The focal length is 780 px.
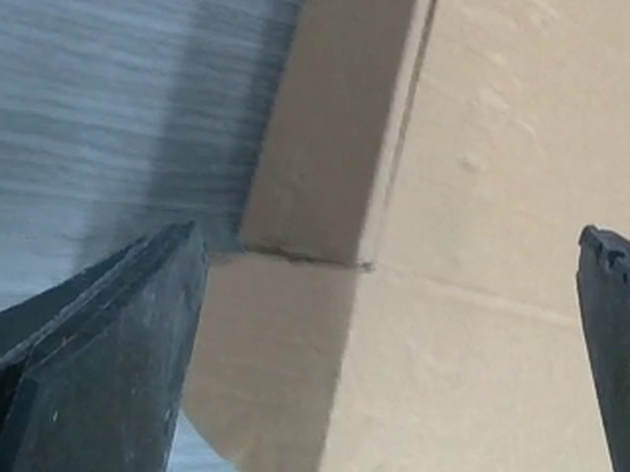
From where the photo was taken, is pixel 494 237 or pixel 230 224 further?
pixel 230 224

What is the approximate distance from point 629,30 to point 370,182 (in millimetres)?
122

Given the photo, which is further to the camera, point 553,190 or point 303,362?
point 553,190

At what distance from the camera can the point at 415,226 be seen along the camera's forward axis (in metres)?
0.203

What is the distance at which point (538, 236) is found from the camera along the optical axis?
0.233 metres

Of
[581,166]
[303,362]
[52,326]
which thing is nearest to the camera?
[52,326]

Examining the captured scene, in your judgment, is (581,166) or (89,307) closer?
(89,307)

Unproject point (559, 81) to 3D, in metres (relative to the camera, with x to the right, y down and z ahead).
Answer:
(0.076, -0.048, 0.231)

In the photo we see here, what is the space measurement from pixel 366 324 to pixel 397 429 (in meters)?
0.030

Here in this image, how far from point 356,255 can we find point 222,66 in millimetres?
79

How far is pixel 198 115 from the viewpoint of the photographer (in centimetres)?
23.2

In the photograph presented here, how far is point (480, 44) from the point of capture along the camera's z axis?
210mm

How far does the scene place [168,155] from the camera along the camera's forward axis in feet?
0.749

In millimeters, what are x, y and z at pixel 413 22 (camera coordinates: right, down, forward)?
(26, -56, 196)

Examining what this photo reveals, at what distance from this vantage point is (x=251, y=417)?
0.198 m

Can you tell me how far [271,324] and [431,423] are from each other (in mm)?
51

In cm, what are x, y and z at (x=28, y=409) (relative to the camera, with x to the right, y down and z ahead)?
(-2.9, 1.8, 8.6)

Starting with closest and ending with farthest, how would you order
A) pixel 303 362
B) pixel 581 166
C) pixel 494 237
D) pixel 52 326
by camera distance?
1. pixel 52 326
2. pixel 303 362
3. pixel 494 237
4. pixel 581 166

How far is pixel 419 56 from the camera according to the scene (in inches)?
7.89

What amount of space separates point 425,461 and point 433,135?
86mm

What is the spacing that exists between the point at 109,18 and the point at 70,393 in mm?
144

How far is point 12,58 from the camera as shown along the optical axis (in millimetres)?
201

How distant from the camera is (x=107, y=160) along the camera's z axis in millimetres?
218
